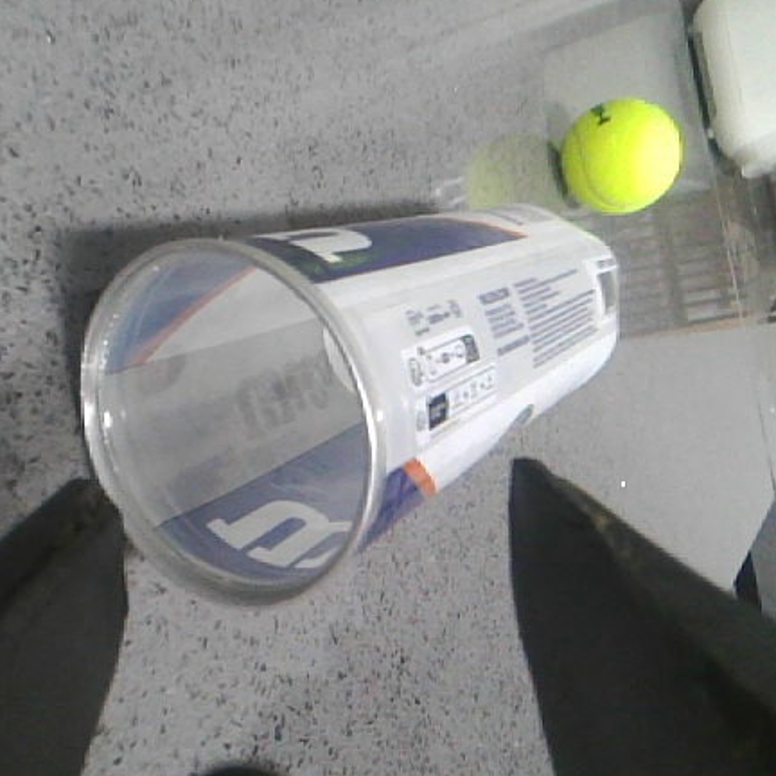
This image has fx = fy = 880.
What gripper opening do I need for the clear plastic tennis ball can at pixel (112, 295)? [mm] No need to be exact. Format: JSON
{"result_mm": 70}
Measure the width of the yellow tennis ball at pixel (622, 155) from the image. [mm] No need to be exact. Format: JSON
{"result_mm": 63}
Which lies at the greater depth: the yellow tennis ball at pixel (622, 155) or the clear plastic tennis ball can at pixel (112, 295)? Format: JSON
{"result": "yellow tennis ball"}
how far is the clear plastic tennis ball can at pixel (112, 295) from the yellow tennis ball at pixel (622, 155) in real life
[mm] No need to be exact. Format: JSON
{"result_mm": 376}
